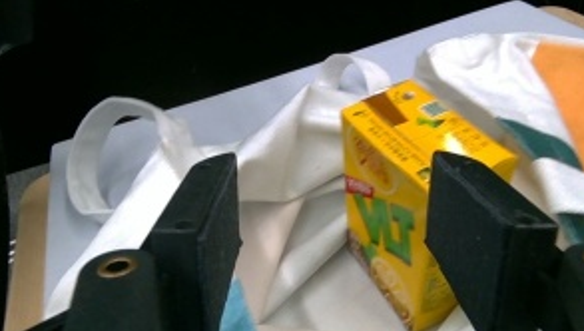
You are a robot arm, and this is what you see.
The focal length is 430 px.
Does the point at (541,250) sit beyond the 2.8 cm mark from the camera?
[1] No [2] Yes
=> 2
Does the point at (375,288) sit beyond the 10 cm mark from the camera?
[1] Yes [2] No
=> 1
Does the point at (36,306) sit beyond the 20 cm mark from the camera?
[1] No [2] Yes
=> 2
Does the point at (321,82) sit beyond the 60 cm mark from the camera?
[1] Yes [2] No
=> 2
